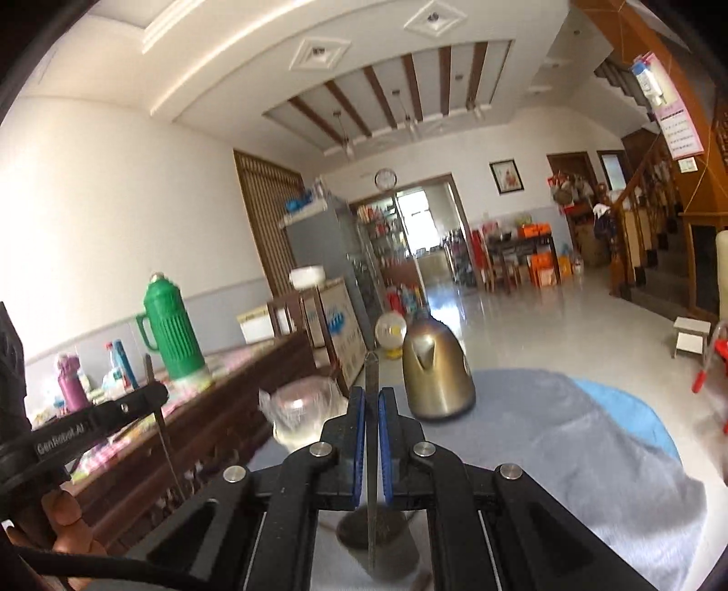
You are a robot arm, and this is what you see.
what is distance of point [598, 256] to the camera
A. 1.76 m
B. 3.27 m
B

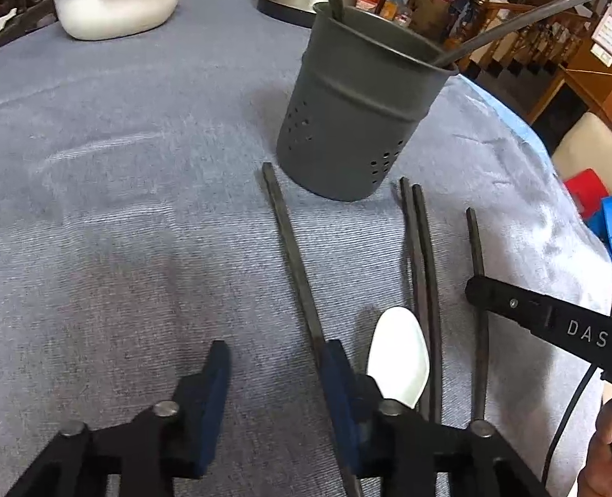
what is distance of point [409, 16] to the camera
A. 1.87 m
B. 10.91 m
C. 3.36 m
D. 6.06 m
C

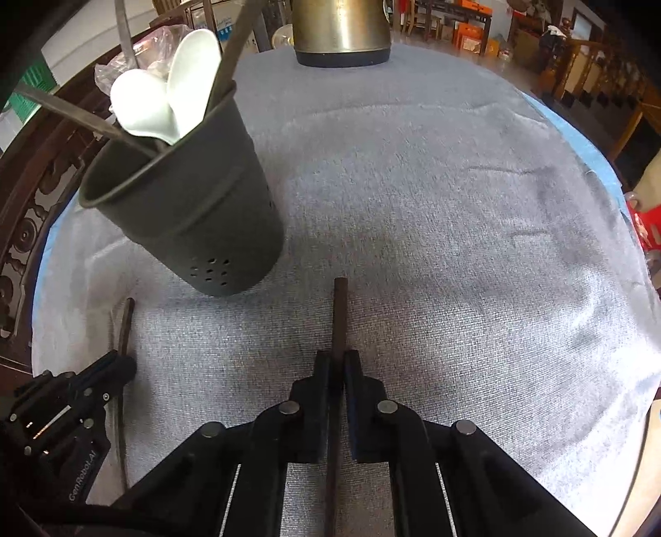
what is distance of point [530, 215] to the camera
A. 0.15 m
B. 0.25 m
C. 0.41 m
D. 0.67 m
A

